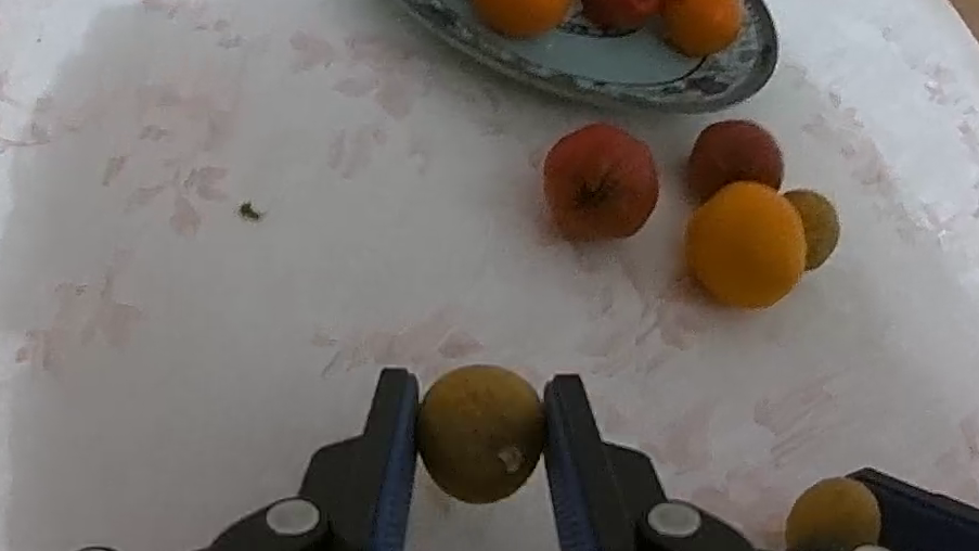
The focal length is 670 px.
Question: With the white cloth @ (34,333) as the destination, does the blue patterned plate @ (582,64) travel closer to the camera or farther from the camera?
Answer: closer

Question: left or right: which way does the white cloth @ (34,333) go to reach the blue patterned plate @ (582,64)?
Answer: right

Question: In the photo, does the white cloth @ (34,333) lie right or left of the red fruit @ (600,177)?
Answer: left

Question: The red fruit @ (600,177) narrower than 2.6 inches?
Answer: yes

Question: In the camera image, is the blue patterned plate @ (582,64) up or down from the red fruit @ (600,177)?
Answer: up

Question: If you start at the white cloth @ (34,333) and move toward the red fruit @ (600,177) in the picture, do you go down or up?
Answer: up

